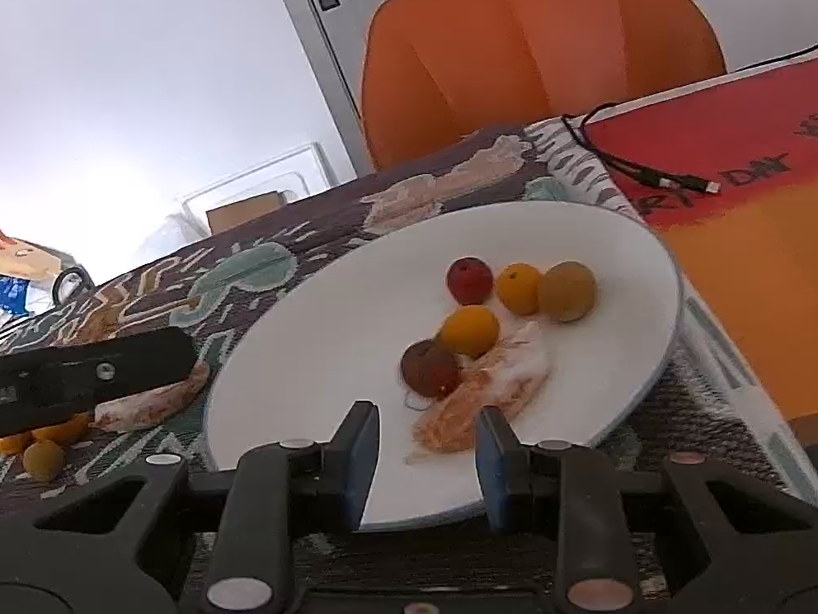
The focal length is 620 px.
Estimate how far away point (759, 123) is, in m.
0.408
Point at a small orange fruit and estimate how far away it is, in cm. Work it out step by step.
Pixel: (517, 285)
Endpoints: (515, 313), (519, 263)
Size in pixels = √((519 - 515)² + (313 - 263)²) = 50 px
Physical size ≈ 2.3 cm
Depth = focal length · physical size / size in pixels = 620 · 2.3 / 50 = 28.5 cm
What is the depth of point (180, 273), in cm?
54.4
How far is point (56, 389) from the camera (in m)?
0.134
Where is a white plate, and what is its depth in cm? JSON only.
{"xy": [329, 344], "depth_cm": 30.4}
